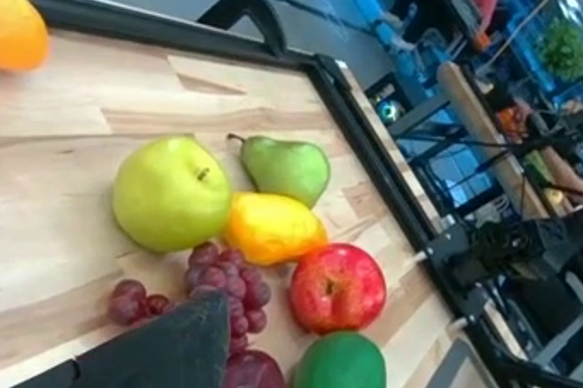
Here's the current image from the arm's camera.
Query: Should a rope on the green apple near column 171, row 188 be pulled leftwards to centre it in the frame?
Result: no
Query: To tow the green apple toward the nearer side edge of the picture, do you pull it right?
Result: no
Query: Which of the red fruit near column 337, row 281 or the green pear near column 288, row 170 sits with a smaller gap to the image's upper border?
Result: the green pear
